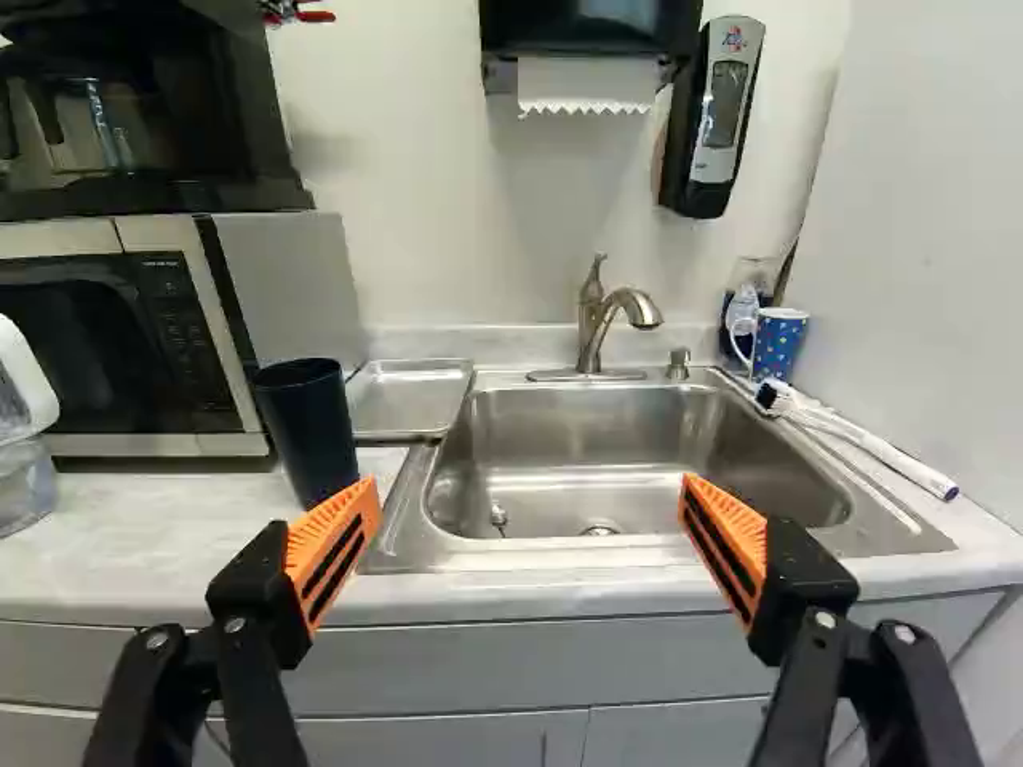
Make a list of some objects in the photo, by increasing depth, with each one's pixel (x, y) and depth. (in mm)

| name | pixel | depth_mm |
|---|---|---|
| black cup | [302, 403] | 386 |
| silver microwave | [149, 334] | 429 |
| black paper towel dispenser | [509, 27] | 490 |
| white dish brush | [776, 397] | 634 |
| blue paper cup | [780, 333] | 721 |
| metal tray | [390, 400] | 734 |
| soap dispenser | [592, 294] | 742 |
| metal faucet | [598, 309] | 745 |
| stainless steel sink | [525, 475] | 814 |

